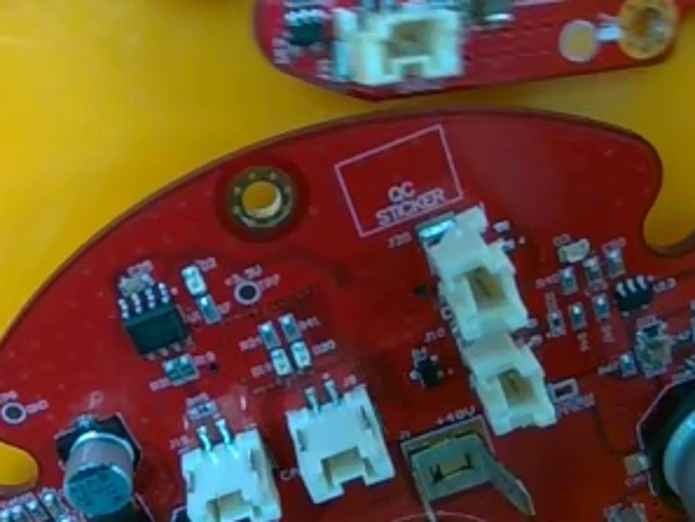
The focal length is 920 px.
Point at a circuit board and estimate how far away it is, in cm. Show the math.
Pixel: (230, 396)
Edge pixels: (3, 343), (668, 488)
Apparent span = sqrt((668 - 3)**2 + (488 - 343)**2) = 681 px
Physical span ~ 7.0 cm
Distance from the camera = focal length * physical span / apparent span = 920 * 7.0 / 681 = 9.5 cm
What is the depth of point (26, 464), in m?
0.101
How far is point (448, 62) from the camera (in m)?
0.081
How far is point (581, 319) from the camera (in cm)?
9.0
